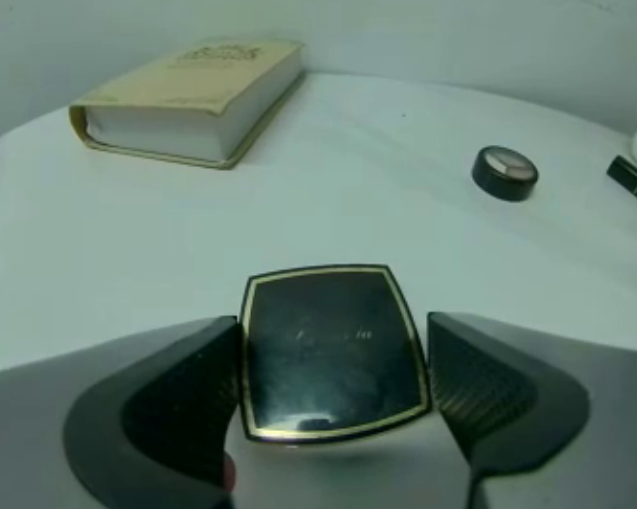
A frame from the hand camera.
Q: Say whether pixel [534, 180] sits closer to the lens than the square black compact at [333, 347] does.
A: nope
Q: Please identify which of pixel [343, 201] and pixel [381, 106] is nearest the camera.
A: pixel [343, 201]
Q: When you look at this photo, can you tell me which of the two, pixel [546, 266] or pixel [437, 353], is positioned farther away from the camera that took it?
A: pixel [546, 266]
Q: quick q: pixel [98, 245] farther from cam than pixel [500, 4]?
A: nope
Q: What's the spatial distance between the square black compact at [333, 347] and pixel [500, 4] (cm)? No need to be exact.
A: 43 cm
